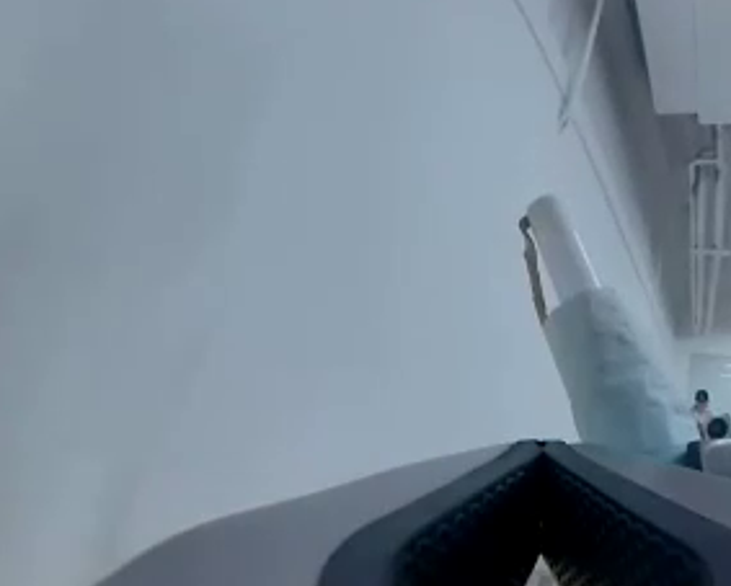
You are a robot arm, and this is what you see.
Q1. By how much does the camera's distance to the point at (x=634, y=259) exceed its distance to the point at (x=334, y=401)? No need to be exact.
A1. about 146 cm

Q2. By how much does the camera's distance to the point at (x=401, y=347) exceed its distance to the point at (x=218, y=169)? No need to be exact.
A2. about 24 cm

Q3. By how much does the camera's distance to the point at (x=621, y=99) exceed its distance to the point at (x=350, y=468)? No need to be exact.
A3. about 104 cm

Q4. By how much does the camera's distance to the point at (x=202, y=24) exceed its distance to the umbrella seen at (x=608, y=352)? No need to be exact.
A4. about 22 cm

